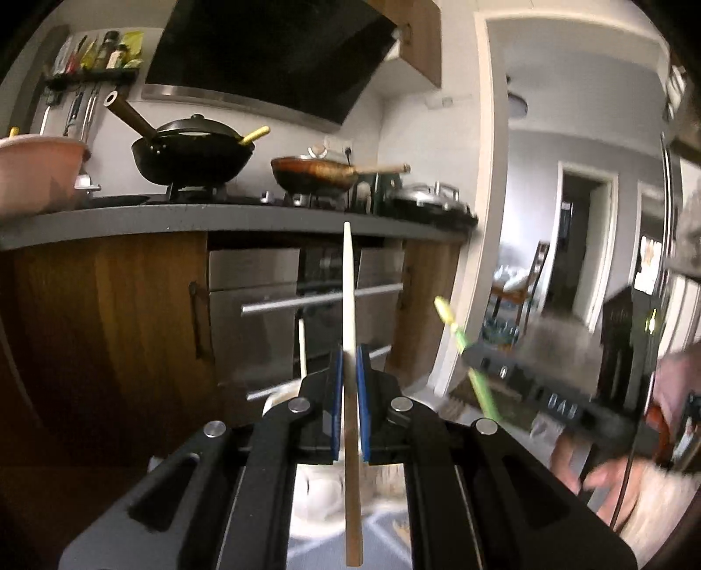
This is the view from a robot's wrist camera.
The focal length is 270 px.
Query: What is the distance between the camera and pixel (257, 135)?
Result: 54 cm.
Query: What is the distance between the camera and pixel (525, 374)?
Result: 14 cm.
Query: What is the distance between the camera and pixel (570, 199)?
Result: 264 cm.
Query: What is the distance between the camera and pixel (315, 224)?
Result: 55 cm.
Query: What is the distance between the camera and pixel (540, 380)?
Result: 13 cm.
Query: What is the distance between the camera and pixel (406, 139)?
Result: 124 cm.
